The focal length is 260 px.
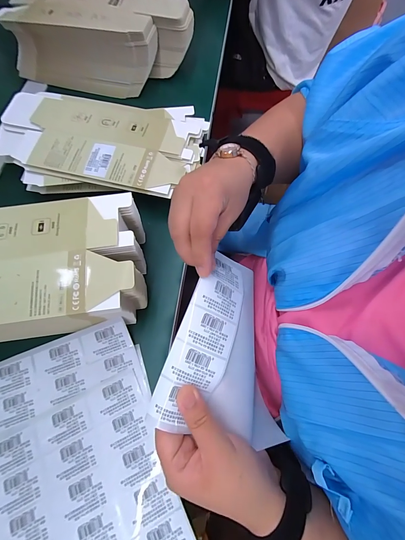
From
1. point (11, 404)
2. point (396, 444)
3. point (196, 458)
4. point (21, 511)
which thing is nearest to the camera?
point (396, 444)

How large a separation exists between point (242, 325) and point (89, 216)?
184 millimetres

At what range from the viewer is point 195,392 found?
22.0 centimetres

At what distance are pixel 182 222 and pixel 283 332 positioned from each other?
142mm

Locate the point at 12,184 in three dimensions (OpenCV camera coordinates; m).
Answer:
(-0.280, -0.128, 0.390)

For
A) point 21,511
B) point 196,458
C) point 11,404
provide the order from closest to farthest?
point 196,458, point 21,511, point 11,404

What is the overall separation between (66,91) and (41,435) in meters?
0.53

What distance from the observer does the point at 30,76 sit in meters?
0.46

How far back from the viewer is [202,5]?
57.8cm

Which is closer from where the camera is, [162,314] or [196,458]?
[196,458]

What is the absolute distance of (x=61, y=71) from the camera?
0.43 metres

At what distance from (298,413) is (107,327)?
0.678 ft

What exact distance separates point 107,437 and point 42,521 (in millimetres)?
79

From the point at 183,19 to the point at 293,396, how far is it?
54.1 cm

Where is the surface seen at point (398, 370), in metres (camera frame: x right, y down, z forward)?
(0.120, 0.061, 0.157)

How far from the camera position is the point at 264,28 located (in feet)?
2.09

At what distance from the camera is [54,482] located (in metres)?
0.26

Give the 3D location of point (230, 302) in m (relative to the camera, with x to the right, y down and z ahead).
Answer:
(0.027, 0.029, 0.244)

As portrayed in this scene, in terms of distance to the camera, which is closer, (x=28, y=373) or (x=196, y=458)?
(x=196, y=458)

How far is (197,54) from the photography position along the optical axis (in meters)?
0.46

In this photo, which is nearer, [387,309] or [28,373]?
[387,309]

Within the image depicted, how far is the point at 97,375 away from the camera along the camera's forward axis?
0.951ft

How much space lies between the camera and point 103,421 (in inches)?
10.80
